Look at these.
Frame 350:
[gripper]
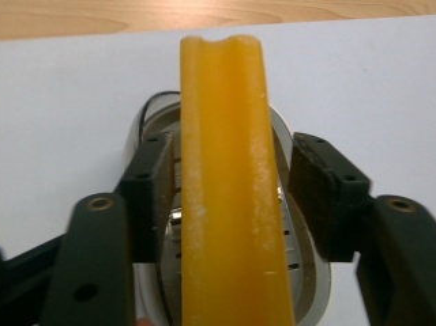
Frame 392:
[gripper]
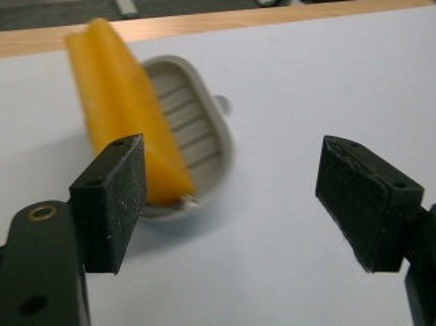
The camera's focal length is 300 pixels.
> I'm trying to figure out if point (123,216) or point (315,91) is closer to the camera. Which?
Point (123,216)
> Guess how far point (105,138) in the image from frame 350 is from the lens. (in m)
About 0.192 m
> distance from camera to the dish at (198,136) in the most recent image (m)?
About 0.218 m
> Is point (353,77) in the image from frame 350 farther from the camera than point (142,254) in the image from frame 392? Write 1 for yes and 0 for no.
1
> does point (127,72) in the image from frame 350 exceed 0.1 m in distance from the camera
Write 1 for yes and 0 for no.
1
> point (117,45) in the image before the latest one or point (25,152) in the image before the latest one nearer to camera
Point (25,152) in the image before the latest one
